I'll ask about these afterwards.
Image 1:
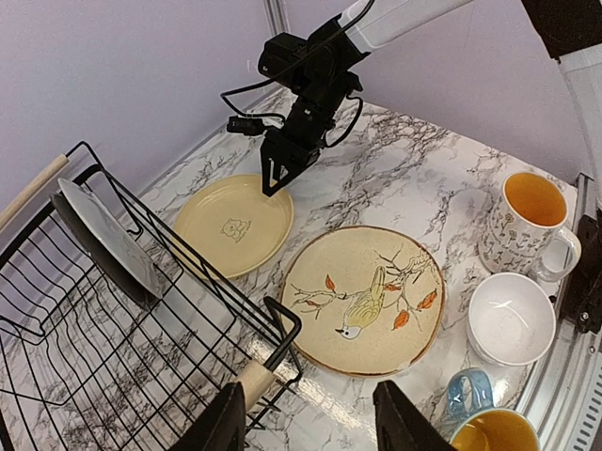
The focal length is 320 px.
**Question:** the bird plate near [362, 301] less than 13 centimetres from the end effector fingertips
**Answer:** No.

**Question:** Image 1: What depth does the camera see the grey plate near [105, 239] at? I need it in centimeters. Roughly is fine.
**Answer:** 28

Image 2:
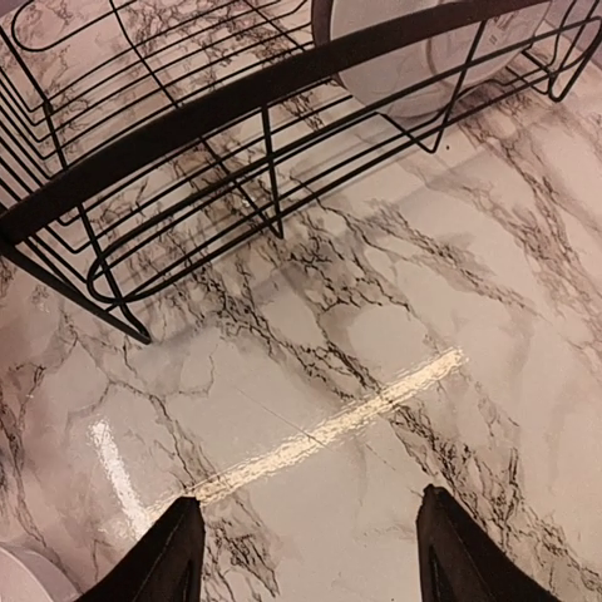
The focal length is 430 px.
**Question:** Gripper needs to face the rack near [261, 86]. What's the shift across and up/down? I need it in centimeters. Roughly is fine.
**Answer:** left by 1 and up by 9

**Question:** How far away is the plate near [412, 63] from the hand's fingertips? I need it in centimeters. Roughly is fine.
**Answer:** 23

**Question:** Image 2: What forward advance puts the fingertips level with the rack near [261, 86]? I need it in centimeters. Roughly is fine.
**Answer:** 8

